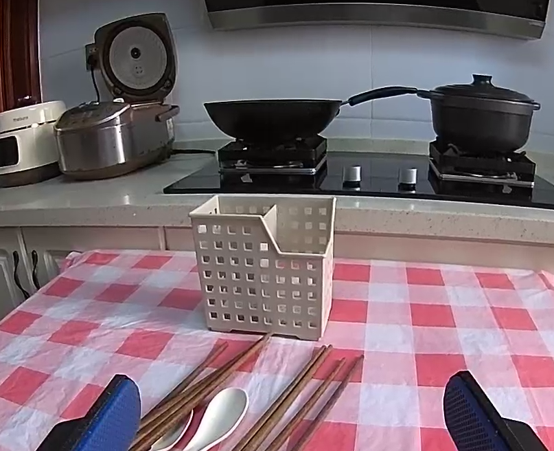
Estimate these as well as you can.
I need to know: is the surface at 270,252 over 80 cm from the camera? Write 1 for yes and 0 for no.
0

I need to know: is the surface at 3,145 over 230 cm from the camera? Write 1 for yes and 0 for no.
0

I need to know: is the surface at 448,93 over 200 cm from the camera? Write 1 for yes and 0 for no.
0

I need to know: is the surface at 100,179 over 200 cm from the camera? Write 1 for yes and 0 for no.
0

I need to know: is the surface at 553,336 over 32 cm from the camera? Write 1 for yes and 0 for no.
1

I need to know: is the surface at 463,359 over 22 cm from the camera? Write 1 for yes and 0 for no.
1

